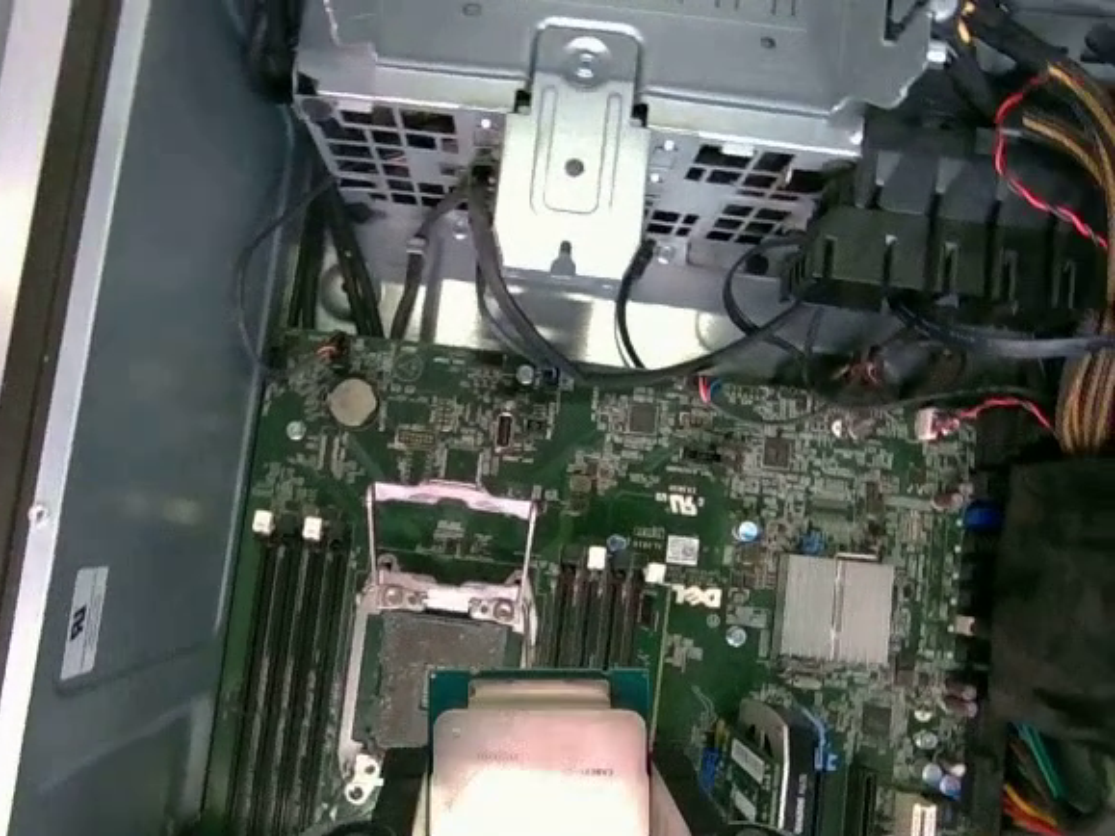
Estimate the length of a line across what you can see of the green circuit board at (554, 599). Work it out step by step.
True size ≈ 30.2 cm
Endpoints: (233, 591), (953, 610)
Size in pixels = √((953 - 233)² + (610 - 591)²) = 720 px
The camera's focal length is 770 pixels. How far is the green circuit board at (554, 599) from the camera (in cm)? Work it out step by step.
Depth = focal length × true size / size in pixels = 770 × 30.2 / 720 = 32.3 cm
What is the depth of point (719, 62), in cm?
25.3
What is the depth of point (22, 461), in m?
0.17
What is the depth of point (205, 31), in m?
0.24
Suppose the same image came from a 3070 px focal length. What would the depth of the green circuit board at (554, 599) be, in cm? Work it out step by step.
Depth = focal length × true size / size in pixels = 3070 × 30.2 / 720 = 128.8 cm
